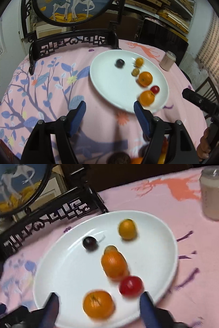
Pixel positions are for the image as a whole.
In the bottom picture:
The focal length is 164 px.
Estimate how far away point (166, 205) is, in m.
0.347
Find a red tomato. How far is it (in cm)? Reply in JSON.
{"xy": [130, 286], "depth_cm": 20.7}
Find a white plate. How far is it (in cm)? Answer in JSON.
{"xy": [65, 277], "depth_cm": 30.7}
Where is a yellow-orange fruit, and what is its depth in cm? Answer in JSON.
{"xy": [127, 229], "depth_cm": 29.0}
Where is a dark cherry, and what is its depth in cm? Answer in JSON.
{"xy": [89, 243], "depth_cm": 31.1}
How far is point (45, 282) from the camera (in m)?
0.298
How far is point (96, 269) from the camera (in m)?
0.290
